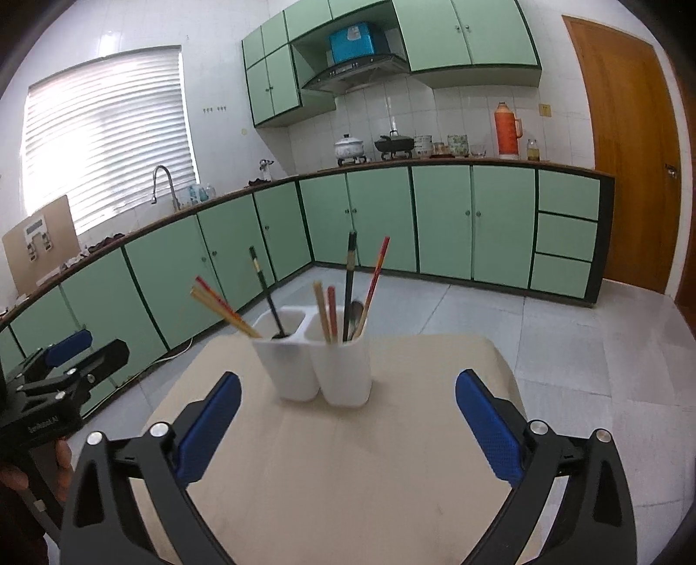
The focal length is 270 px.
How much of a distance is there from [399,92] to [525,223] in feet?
4.565

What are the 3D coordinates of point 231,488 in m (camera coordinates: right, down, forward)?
(-0.143, 0.236, 0.240)

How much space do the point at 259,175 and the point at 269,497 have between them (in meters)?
2.493

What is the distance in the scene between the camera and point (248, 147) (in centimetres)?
203.8

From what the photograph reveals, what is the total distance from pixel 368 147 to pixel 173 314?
1938 mm

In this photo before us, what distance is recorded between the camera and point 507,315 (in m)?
1.239

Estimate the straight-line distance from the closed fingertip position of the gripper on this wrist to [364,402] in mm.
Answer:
242

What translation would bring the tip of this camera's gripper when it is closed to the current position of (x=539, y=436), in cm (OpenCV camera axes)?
(5.9, 0.8, -7.0)

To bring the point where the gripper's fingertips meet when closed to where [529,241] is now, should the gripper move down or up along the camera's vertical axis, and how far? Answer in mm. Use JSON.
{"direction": "up", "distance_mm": 329}

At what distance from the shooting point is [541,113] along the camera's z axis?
110.1 cm

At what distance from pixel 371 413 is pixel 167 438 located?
1.001 feet

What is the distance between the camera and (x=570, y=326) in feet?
3.379

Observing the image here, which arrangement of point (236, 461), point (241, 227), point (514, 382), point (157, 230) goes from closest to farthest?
point (236, 461) < point (514, 382) < point (157, 230) < point (241, 227)

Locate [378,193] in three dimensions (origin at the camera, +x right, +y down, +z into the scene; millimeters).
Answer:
(192, -651, 1600)

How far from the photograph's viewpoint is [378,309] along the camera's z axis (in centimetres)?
150.9

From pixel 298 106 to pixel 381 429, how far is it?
219.0 centimetres

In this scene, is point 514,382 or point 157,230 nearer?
point 514,382

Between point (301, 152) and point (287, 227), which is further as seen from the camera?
point (301, 152)

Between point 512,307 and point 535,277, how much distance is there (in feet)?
0.768

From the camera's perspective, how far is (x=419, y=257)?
166.4 cm

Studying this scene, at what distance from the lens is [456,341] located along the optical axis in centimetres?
42.9

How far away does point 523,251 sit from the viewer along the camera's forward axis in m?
1.231

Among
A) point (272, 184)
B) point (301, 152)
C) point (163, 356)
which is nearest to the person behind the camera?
point (163, 356)

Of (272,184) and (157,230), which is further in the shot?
(272,184)

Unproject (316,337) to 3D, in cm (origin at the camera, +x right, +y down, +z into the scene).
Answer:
(-3.9, 5.1, 32.6)

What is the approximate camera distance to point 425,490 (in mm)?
219

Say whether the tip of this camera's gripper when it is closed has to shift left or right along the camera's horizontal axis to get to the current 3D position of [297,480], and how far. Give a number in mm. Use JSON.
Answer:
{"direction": "left", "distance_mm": 60}
